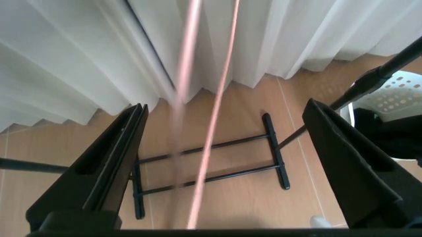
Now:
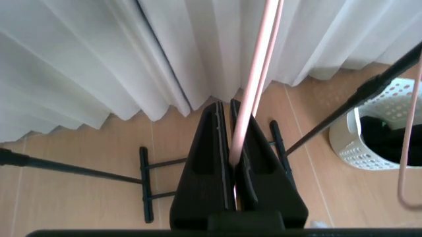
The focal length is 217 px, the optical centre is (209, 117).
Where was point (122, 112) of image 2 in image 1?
[110, 108]
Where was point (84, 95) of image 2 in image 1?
[68, 89]
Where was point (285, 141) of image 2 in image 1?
[277, 134]
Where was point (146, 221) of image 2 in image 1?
[137, 217]
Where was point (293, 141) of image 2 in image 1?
[287, 134]
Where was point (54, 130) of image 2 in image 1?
[38, 123]
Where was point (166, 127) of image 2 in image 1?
[156, 121]
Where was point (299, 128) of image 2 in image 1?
[292, 120]
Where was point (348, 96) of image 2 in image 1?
[343, 89]
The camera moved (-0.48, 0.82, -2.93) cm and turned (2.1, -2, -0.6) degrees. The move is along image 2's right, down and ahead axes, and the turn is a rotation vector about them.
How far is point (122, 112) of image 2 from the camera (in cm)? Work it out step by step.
In image 1: (110, 108)
Lens distortion: small
Corrected for the turn = (110, 108) rotated by (-2.1, 2, 0.6) degrees = (119, 115)
Disparity in x = 119 - 122 = -3 px, too small to triangulate
Estimated depth ~ 117.5 cm
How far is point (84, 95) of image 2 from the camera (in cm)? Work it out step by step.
In image 1: (68, 89)
Lens distortion: small
Corrected for the turn = (68, 89) rotated by (-2.1, 2, 0.6) degrees = (79, 96)
Disparity in x = 79 - 84 = -5 px, too small to triangulate
Estimated depth ~ 101.6 cm
